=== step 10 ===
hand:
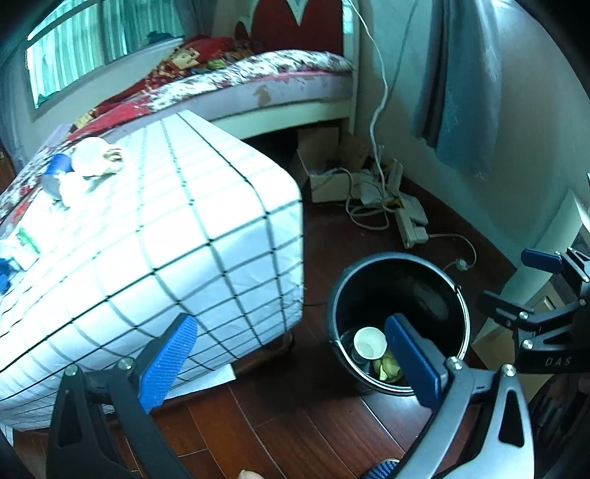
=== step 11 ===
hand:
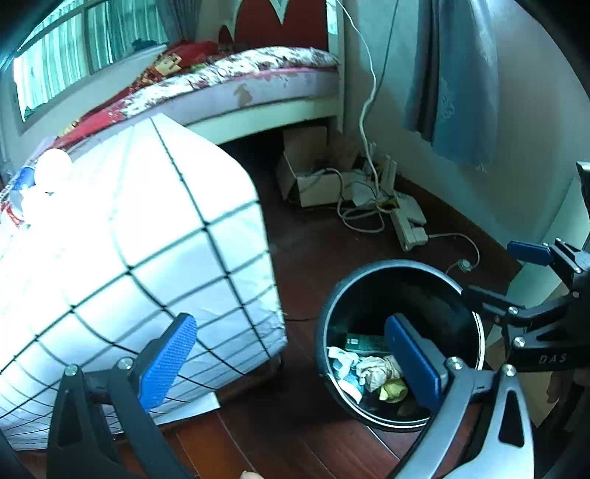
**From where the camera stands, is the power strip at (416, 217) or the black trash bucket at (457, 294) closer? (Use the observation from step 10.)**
black trash bucket

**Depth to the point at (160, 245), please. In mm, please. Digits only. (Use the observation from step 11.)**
100

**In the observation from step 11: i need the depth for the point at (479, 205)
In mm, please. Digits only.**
540

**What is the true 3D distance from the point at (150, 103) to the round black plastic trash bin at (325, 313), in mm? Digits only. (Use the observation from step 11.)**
649

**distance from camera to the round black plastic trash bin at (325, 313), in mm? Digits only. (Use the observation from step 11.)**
269

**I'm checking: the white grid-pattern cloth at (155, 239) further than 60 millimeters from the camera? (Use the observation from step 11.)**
yes

